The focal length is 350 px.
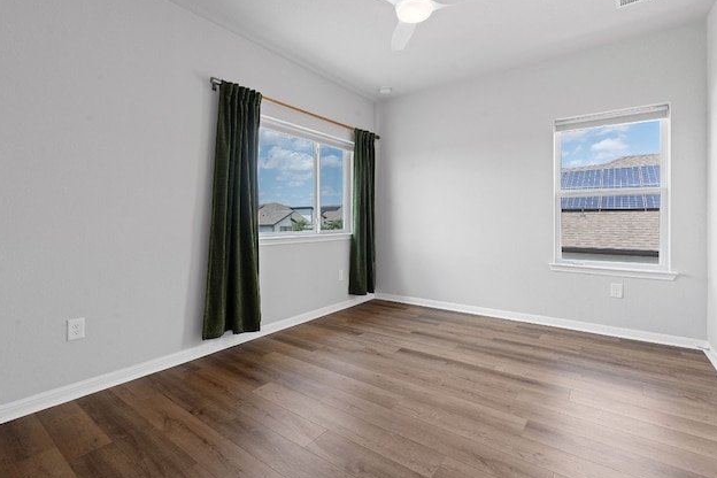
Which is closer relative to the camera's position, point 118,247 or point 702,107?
point 118,247

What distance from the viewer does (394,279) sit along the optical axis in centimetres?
455

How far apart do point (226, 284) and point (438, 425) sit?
1847 mm

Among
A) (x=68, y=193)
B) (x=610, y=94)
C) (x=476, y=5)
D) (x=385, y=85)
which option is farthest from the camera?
(x=385, y=85)

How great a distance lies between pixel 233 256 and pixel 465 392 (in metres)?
1.94

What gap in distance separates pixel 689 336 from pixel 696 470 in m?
1.95

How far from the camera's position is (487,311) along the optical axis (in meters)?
3.84

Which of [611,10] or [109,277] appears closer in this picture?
[109,277]

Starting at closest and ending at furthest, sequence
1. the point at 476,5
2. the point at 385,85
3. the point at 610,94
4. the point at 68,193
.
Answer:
the point at 68,193 < the point at 476,5 < the point at 610,94 < the point at 385,85

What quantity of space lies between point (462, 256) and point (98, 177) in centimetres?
337

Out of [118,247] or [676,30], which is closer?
[118,247]

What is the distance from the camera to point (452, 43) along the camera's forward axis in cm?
309

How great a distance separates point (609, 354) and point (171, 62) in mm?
3906

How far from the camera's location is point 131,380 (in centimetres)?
229

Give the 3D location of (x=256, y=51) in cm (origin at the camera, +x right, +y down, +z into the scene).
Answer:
(-89, -164, 309)

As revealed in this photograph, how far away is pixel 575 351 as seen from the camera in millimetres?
2824

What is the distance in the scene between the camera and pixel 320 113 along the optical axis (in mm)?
3768

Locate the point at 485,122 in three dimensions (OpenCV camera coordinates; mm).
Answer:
(1361, -1250, 3816)

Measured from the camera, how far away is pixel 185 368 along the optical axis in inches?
98.8

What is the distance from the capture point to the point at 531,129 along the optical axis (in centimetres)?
354

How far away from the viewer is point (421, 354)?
9.07ft

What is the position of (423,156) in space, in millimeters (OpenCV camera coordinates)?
(780, -987, 4271)

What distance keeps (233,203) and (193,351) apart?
1.17 meters
